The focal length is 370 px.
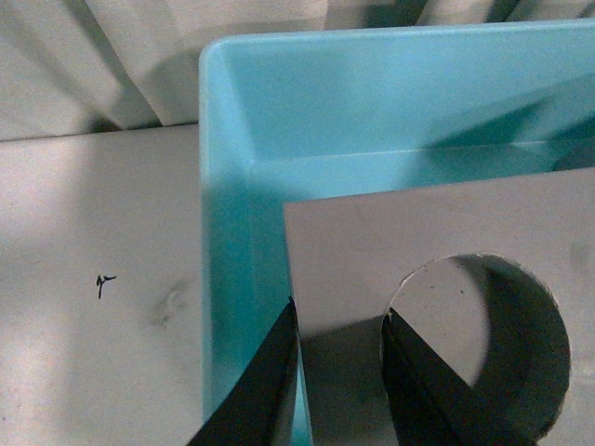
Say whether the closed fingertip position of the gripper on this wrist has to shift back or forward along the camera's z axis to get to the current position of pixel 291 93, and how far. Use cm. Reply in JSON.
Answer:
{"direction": "forward", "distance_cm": 9.9}

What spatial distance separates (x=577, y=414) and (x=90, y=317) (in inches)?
9.38

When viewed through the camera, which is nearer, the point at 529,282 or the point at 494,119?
the point at 529,282

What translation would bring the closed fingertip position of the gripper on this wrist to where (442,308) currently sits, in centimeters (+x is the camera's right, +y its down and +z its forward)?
(3.2, 0.1, 0.2)

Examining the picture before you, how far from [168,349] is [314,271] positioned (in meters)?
0.163

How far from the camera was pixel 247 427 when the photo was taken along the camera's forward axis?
0.060m

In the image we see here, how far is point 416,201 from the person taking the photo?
9.8 cm

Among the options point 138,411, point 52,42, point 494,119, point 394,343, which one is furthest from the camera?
point 494,119

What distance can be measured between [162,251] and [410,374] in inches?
7.87

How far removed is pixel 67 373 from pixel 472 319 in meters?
0.223

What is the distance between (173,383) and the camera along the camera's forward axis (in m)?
0.214

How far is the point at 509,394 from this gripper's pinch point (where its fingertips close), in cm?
5.6

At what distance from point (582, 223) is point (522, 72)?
0.144 meters

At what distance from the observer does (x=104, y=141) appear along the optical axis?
26.9 centimetres

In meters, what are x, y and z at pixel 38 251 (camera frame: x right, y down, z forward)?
(-0.169, 0.015, 0.240)

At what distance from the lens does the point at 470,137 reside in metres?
0.259

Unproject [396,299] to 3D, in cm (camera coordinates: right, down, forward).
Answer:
(2.8, 2.0, 10.4)

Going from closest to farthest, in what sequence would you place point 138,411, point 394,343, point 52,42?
1. point 394,343
2. point 52,42
3. point 138,411

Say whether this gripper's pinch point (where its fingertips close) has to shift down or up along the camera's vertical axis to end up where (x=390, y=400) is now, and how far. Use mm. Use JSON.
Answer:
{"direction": "down", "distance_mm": 21}

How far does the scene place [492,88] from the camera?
21.4cm

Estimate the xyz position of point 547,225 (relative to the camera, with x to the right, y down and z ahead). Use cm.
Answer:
(6.6, -0.1, 9.8)

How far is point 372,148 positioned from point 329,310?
0.189m

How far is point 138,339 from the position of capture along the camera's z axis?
22.2 centimetres

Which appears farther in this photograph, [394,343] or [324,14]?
[324,14]

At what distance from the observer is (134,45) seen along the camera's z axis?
0.595 feet

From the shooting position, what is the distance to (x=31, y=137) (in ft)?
0.874

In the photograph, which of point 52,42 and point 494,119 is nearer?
point 52,42
